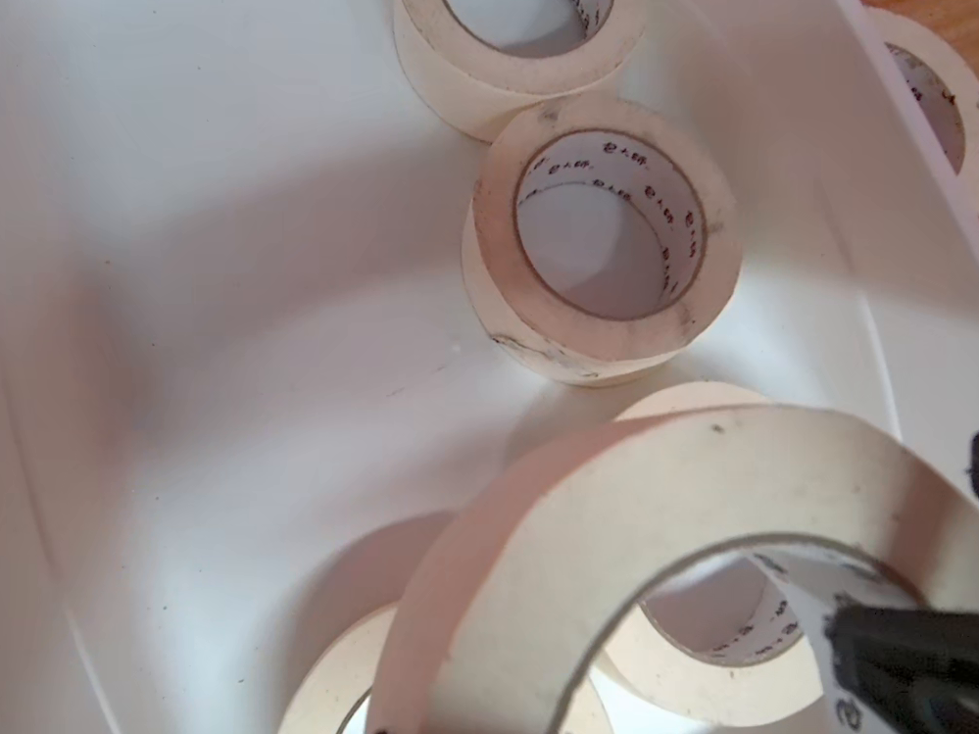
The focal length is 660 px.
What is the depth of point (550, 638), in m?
0.08
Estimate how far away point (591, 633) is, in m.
0.09
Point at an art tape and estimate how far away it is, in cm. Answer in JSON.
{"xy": [598, 142], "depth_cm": 28.2}
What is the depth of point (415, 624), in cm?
9.8
